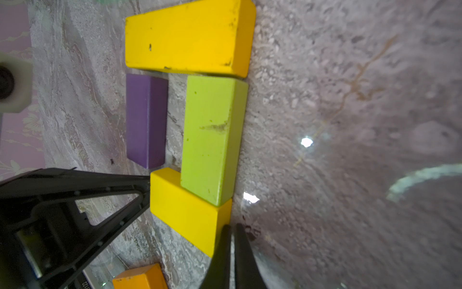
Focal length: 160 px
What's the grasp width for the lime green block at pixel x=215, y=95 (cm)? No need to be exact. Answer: 3 cm
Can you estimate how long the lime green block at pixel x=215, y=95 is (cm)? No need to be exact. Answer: 6 cm
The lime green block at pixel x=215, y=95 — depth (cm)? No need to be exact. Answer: 8 cm
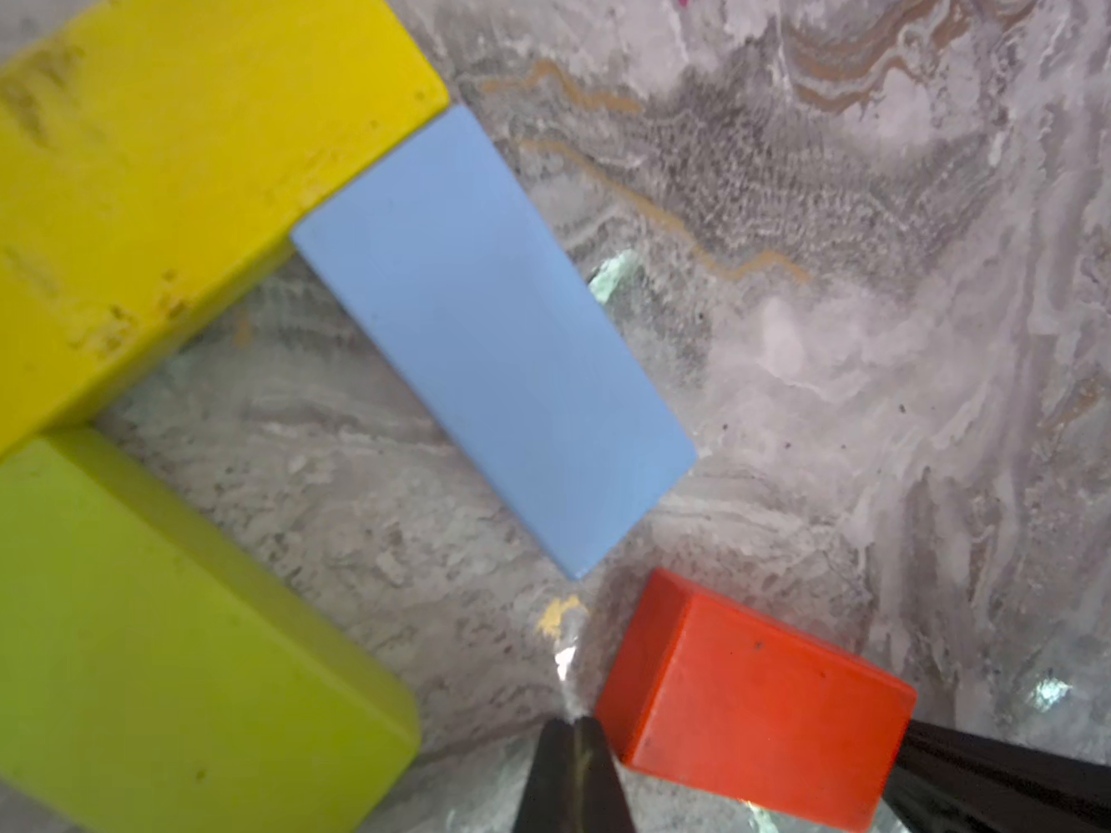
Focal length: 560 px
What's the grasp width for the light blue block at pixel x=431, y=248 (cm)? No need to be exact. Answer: 3 cm
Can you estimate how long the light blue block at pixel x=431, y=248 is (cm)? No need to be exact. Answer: 6 cm
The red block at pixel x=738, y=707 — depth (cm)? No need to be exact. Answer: 10 cm
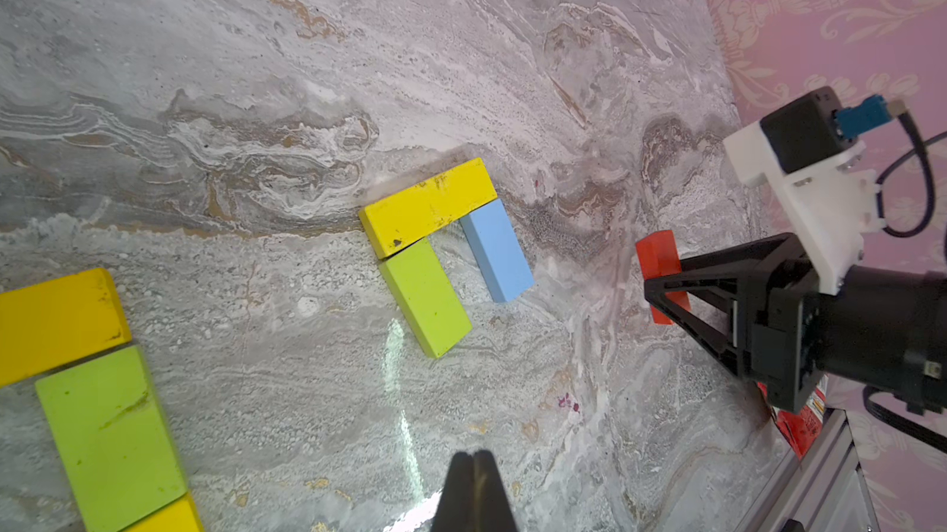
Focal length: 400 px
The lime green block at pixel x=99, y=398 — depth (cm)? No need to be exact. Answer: 15 cm
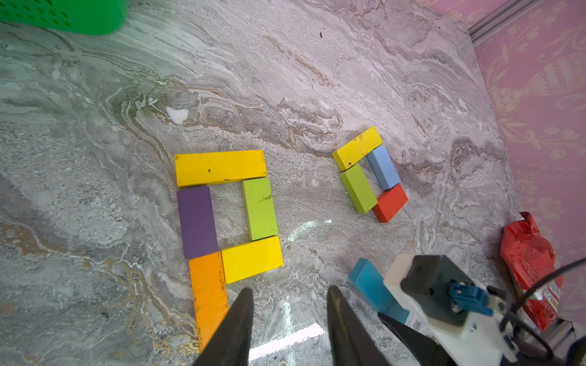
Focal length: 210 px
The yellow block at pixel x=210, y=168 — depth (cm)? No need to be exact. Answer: 21 cm
